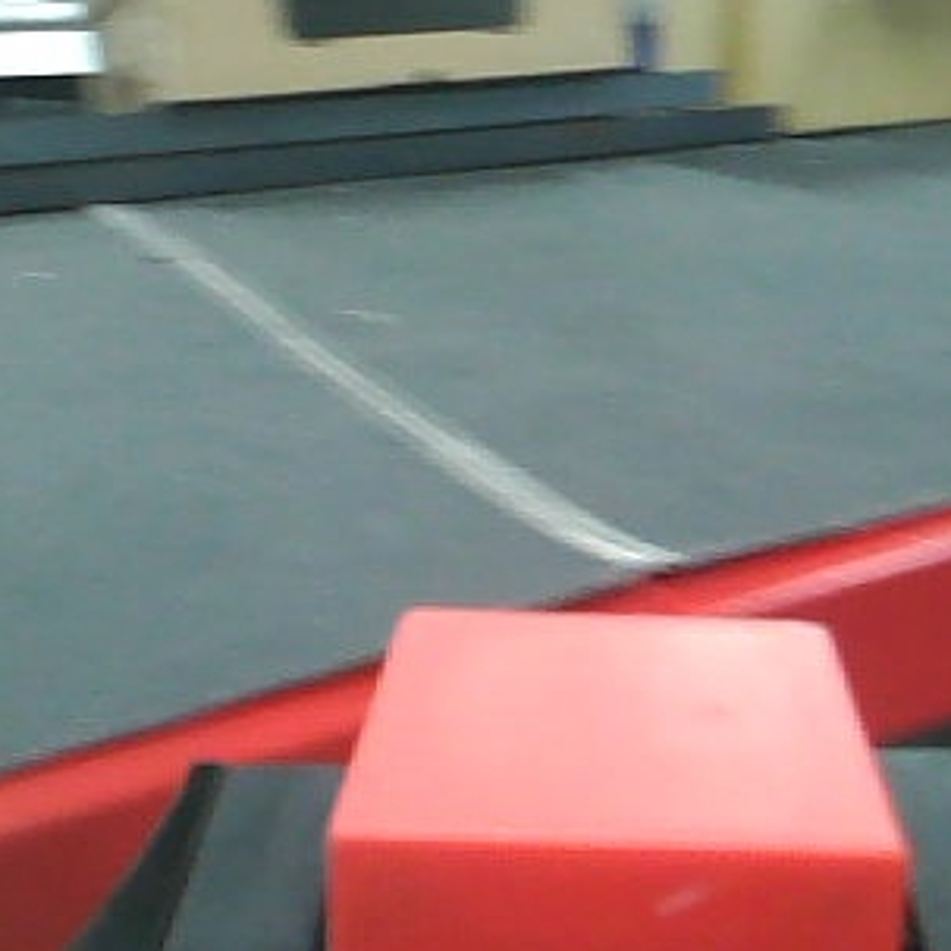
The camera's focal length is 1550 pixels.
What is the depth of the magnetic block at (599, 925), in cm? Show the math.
Physical size ≈ 3.3 cm
Opposite edges: (327, 925), (905, 925)
Apparent size = 905 − 327 = 578 px
Distance from the camera = focal length × physical size ÷ apparent size = 1550 × 3.3 ÷ 578 = 8.8 cm
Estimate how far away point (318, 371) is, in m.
0.95
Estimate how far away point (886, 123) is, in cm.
214.3
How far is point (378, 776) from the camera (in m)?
0.10
